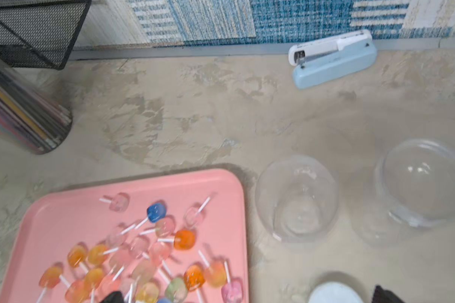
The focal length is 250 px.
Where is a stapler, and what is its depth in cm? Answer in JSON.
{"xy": [326, 58], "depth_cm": 32.5}
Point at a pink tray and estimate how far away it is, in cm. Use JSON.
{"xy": [68, 218], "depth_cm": 33.7}
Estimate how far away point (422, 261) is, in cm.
24.1
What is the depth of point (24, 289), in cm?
31.0
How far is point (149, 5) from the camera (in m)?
0.402
